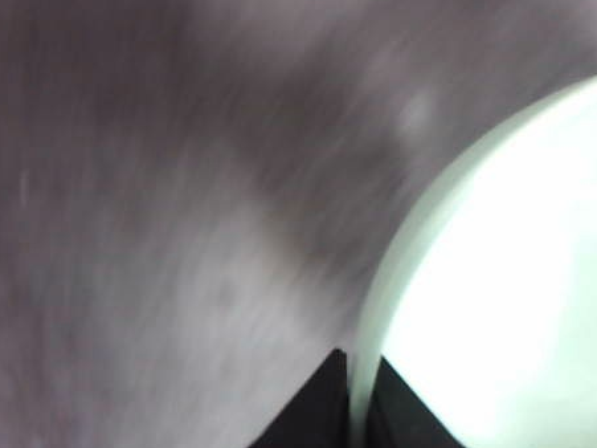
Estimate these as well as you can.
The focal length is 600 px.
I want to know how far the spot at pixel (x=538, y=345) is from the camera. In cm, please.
Around 16.5 cm.
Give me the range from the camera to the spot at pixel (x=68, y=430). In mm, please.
Around 182 mm.
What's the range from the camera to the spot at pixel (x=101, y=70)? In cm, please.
Around 17.6 cm.
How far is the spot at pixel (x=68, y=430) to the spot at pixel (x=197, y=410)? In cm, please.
Around 3.6 cm.
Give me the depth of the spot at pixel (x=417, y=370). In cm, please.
Around 15.3 cm.
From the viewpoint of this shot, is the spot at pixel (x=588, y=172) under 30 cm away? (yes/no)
Yes.
